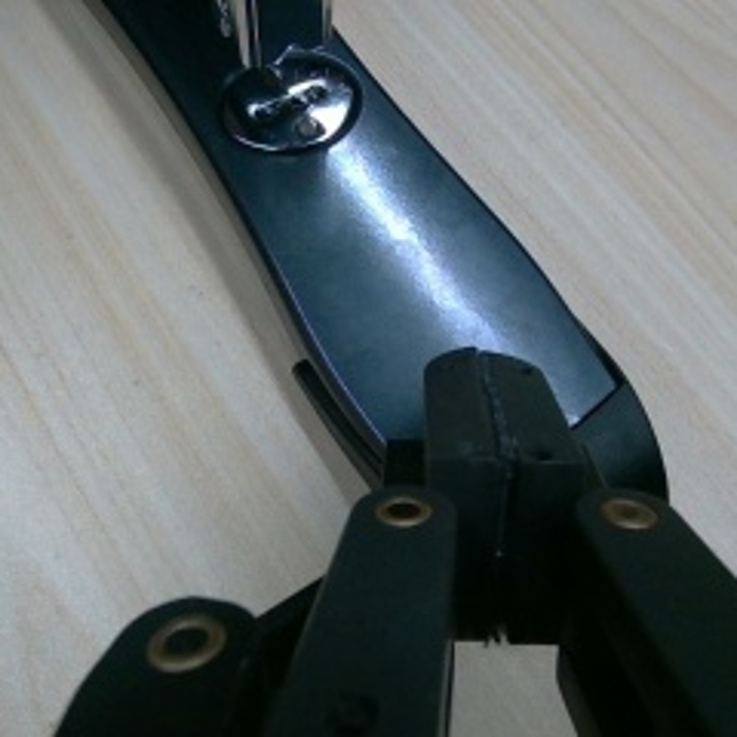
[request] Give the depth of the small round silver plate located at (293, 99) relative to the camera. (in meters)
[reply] 0.134 m
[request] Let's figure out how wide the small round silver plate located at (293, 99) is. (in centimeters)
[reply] 2.6 cm
